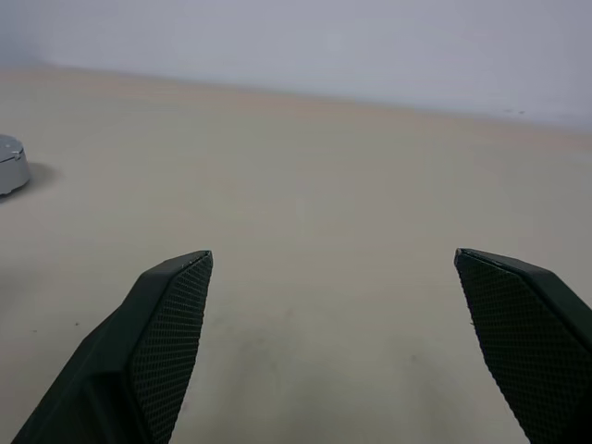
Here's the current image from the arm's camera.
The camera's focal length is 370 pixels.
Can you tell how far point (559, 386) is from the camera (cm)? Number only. 6.4
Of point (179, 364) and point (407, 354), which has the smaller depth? point (179, 364)
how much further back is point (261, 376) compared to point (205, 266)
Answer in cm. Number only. 4.1
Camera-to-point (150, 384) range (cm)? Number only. 6.4
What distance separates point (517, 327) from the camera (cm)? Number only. 7.6
